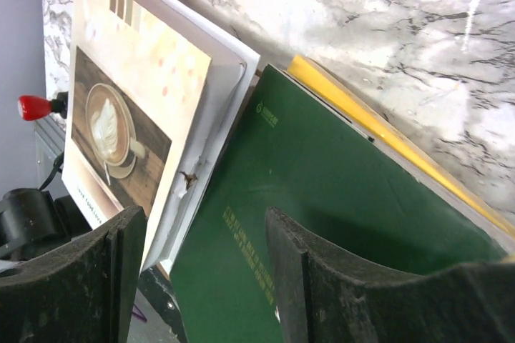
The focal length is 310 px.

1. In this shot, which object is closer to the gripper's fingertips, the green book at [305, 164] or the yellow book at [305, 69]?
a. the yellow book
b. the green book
b
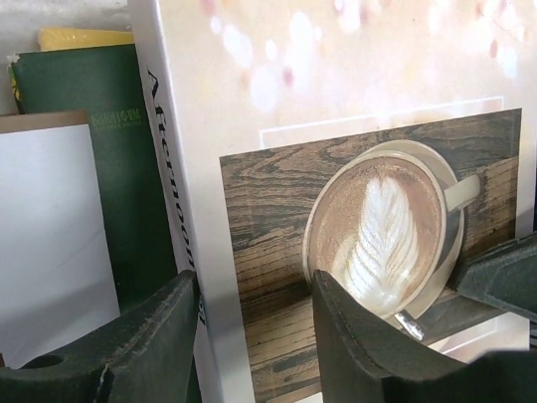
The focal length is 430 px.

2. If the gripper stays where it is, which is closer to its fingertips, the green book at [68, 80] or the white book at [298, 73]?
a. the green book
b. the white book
b
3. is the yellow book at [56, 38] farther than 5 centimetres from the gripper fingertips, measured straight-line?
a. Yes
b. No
a
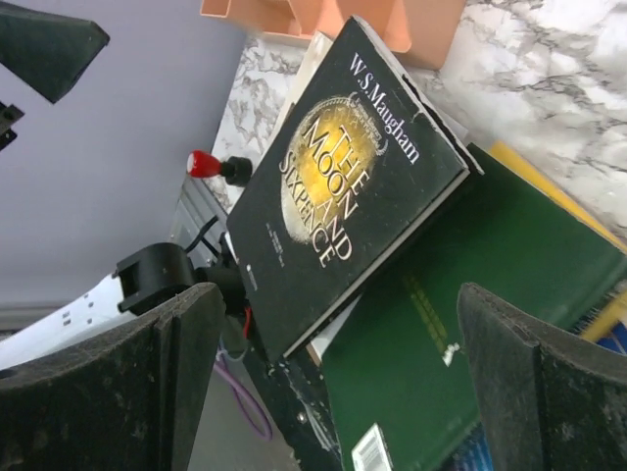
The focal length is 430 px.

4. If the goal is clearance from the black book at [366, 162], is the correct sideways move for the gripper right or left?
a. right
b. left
b
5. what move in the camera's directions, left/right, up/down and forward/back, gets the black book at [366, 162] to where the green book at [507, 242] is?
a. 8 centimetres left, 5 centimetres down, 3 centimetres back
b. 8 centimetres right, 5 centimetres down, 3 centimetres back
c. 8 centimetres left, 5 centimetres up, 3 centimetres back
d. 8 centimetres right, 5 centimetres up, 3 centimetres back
b
